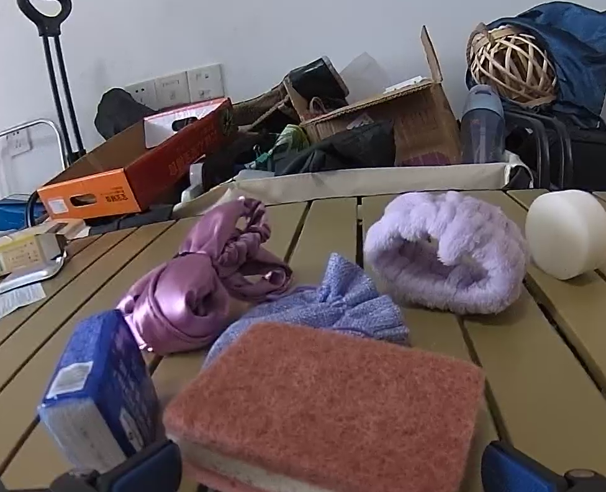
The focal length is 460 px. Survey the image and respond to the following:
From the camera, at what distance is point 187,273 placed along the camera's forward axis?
0.817 feet

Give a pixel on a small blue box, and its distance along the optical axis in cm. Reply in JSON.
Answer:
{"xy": [100, 387], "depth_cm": 14.6}

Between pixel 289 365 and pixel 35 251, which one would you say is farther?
pixel 35 251

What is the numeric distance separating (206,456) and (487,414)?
118mm

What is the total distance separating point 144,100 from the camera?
111.6 centimetres

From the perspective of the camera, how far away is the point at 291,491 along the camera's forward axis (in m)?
0.127

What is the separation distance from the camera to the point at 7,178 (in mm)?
1201

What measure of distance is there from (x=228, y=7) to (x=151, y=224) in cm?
67.7

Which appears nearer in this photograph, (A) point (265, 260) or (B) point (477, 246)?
(B) point (477, 246)

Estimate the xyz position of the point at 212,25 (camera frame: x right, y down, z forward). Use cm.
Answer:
(-22.6, -55.6, 104.0)

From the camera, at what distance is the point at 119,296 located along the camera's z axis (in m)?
0.378

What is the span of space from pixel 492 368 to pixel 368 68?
84.1cm

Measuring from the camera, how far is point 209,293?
0.260 metres

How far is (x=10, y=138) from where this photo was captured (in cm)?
116.0

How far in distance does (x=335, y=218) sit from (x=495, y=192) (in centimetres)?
20.5

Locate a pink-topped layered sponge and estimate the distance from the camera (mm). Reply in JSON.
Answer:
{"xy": [332, 427], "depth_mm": 129}

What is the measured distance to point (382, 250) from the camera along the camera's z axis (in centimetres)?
26.8

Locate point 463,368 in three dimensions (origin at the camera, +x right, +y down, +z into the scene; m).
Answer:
(0.053, 0.039, 0.141)

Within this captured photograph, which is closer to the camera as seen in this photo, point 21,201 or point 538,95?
point 538,95
